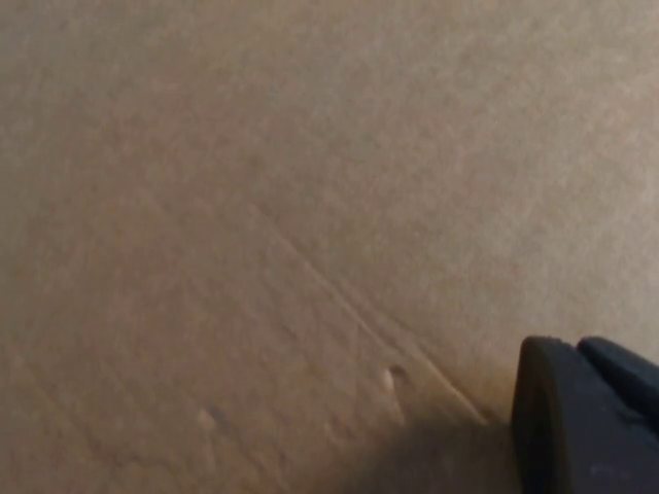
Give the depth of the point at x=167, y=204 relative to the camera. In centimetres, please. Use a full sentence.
Along the camera's viewing axis, the point at x=167, y=204 is 11.8 centimetres out.
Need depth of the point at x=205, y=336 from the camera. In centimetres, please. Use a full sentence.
Relative to the camera, the point at x=205, y=336 sits at a depth of 10.7 centimetres.
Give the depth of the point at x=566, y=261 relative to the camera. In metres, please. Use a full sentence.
Looking through the camera, the point at x=566, y=261 is about 0.118 metres away.
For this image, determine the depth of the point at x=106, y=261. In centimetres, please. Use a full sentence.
The estimated depth of the point at x=106, y=261 from the camera is 11.2 centimetres.
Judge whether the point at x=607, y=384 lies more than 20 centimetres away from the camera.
nope
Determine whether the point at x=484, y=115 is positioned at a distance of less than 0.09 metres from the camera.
nope
